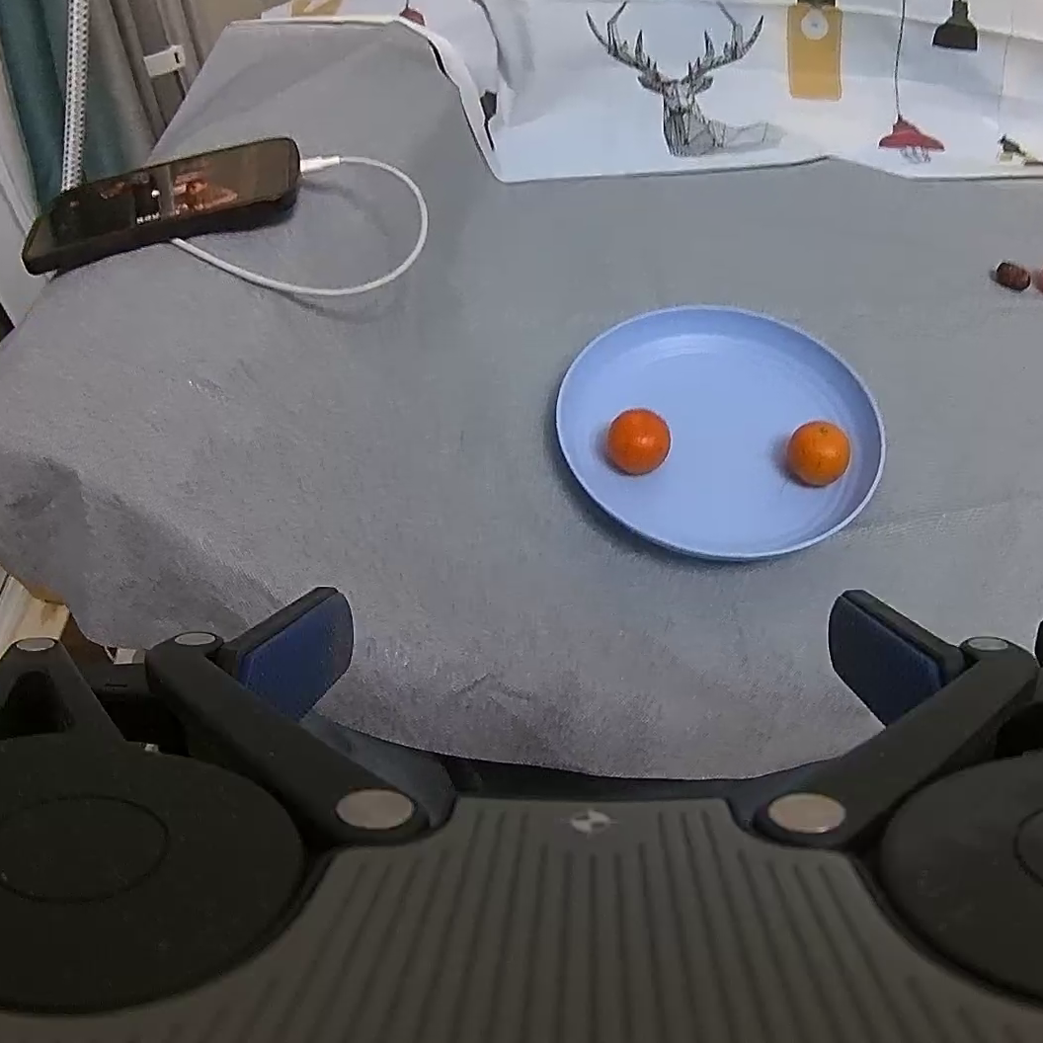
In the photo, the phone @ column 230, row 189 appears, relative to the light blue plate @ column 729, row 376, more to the left.
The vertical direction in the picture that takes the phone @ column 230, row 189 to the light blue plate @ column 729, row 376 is down.
